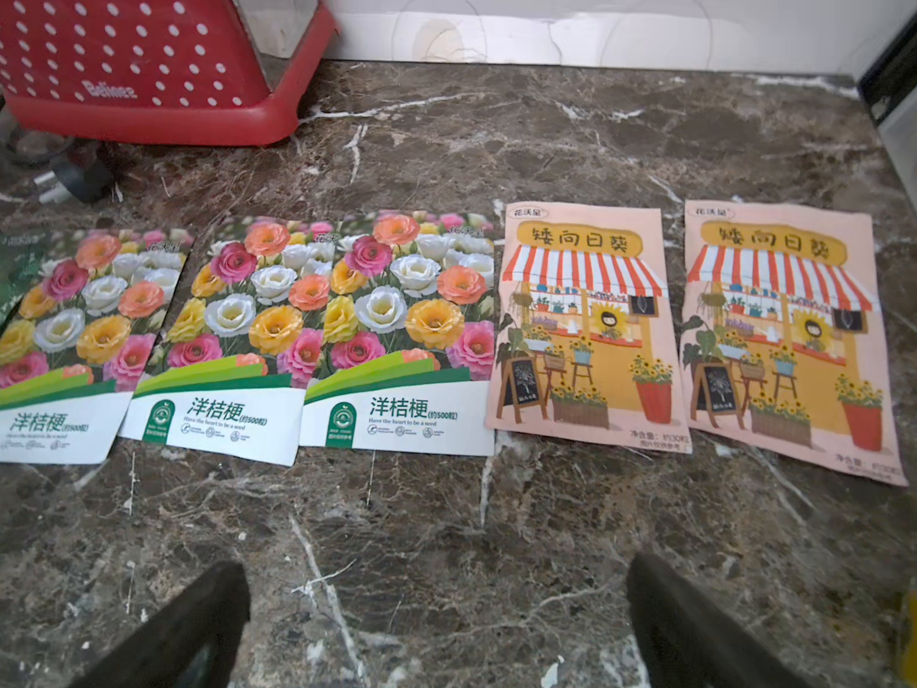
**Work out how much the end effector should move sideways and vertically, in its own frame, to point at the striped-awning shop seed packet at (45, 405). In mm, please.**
left by 255 mm; down by 56 mm

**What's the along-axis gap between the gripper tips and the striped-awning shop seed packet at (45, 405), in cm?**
about 15.1 cm

